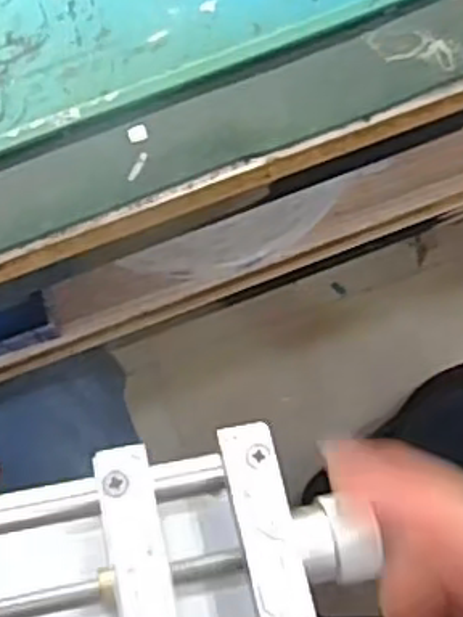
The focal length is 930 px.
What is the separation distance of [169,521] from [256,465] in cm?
3.2

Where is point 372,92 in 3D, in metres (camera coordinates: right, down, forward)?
(0.044, -0.067, 0.290)

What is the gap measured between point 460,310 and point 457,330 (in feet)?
0.08

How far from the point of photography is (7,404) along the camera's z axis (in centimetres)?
51.2

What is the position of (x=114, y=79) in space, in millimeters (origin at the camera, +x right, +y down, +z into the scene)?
(-36, -71, 288)

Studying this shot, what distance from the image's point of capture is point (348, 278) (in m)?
1.09

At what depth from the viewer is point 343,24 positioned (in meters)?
0.29

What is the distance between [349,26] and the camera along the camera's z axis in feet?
0.96

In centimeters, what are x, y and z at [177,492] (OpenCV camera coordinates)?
(-1.3, 4.4, 22.2)

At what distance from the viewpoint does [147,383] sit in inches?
42.74

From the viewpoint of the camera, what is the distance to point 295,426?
42.33 inches

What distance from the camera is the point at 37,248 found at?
0.28 m

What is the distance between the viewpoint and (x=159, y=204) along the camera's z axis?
0.29 m

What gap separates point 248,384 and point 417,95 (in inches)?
32.03

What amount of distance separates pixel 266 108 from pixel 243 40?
0.02 meters

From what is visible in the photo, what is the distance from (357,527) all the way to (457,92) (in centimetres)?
14.6

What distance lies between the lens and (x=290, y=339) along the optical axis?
3.572 ft

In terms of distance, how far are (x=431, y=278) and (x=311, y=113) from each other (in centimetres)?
80.2
